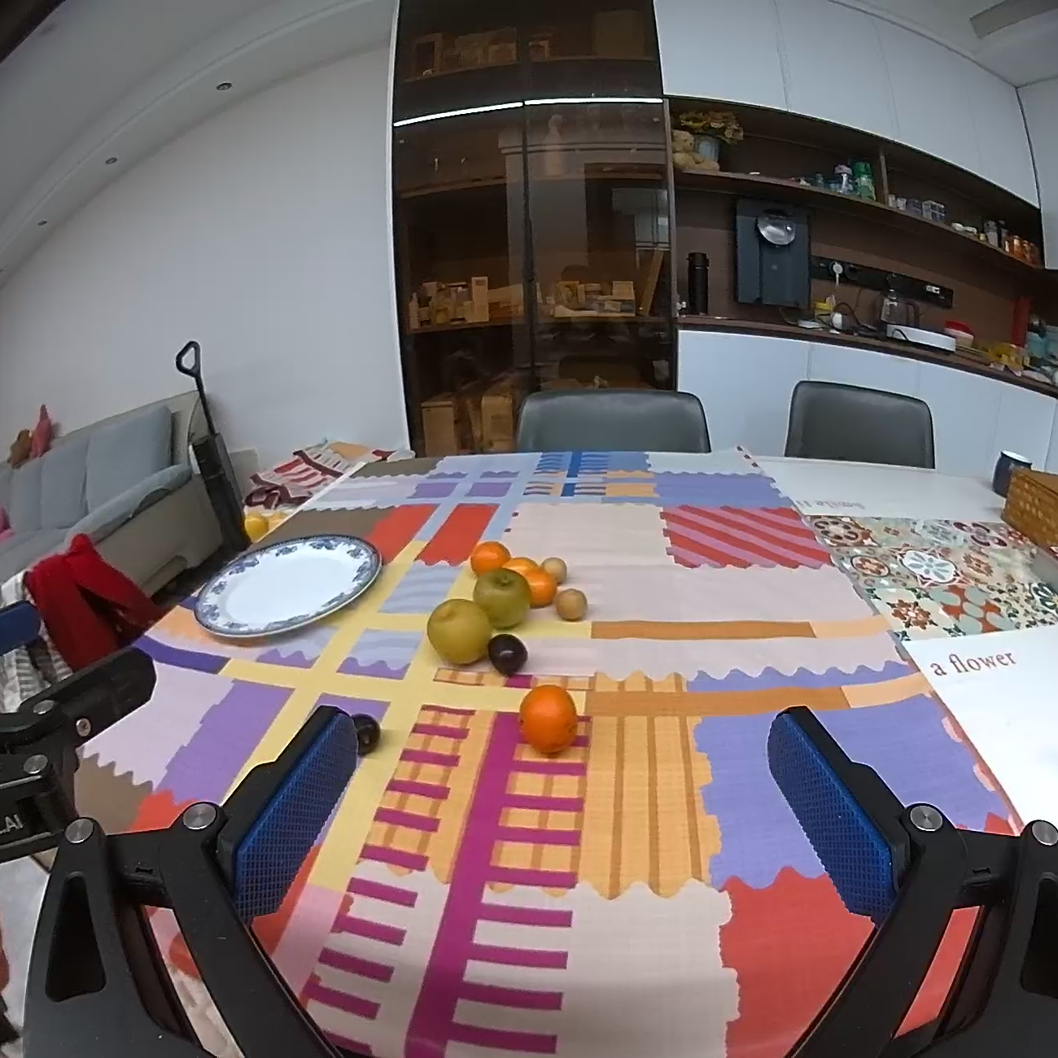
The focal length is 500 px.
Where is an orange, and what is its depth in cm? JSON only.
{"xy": [548, 714], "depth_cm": 28.5}
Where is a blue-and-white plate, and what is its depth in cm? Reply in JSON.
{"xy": [286, 585], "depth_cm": 49.1}
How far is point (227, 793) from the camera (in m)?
0.251
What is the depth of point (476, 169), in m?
1.181
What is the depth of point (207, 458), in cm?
169.6
